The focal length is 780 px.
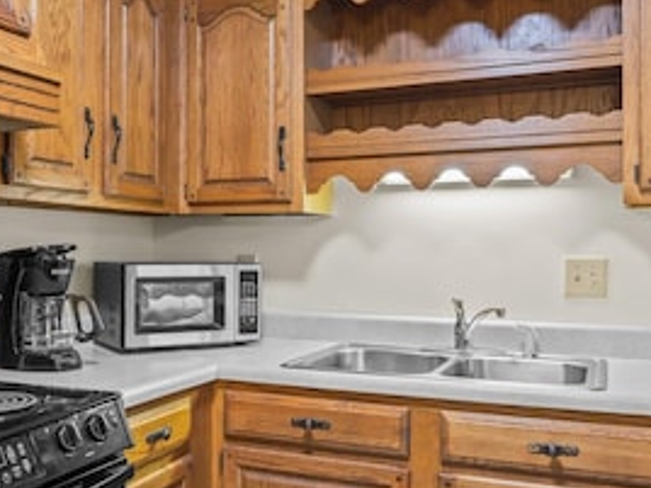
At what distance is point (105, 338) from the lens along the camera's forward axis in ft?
7.90

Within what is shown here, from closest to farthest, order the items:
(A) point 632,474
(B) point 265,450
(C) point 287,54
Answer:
(A) point 632,474 < (B) point 265,450 < (C) point 287,54

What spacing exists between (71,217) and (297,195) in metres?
0.78

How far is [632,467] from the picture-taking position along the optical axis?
1795 mm

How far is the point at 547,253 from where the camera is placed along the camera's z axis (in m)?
2.51

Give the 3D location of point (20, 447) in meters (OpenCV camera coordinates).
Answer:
(-0.57, 0.38, 1.43)

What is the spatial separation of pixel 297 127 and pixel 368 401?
93 cm

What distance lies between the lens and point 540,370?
2.43 m

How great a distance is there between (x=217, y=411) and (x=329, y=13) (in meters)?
1.38

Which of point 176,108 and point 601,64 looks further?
point 176,108

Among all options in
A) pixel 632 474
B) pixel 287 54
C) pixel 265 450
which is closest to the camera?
pixel 632 474

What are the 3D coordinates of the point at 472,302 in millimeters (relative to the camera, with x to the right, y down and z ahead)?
(474, 189, 2594)

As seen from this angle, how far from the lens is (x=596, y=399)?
181 centimetres

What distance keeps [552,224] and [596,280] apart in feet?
0.70

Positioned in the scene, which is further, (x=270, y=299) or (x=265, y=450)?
(x=270, y=299)

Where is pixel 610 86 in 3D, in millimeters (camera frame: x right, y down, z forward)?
(856, -477, 2419)

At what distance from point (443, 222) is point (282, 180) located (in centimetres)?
55

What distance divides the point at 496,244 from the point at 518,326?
27 centimetres

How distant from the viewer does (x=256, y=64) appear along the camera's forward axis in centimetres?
255

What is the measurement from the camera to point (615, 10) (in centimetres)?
240

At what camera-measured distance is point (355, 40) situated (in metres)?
2.72

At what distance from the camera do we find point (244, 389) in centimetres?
214

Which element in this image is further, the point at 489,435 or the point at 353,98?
the point at 353,98
